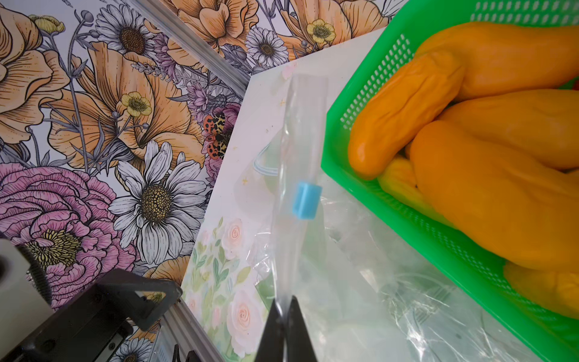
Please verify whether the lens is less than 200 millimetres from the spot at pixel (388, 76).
nope

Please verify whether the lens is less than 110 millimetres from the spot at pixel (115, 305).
nope

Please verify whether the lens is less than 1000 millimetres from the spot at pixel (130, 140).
yep

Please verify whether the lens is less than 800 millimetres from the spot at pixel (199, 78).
yep

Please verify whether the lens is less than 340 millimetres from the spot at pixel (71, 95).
nope

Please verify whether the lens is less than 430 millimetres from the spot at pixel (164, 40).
nope

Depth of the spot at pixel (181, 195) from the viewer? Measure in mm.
around 622 millimetres

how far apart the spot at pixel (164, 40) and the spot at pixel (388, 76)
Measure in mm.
around 581 millimetres

